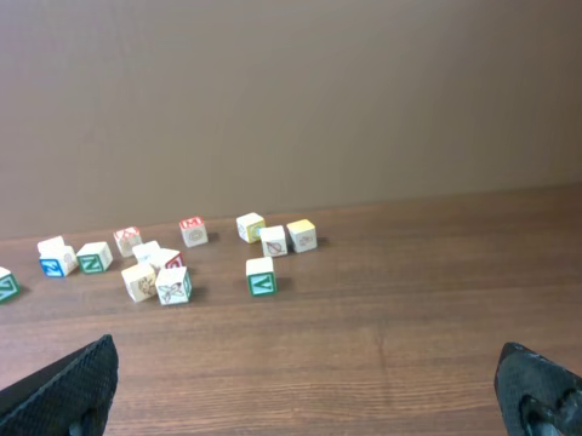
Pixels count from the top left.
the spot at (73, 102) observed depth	0.57 m
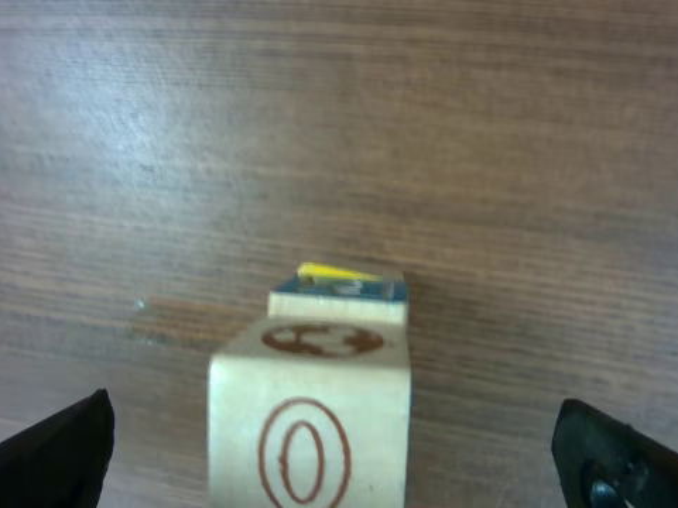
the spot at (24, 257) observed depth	0.17 m
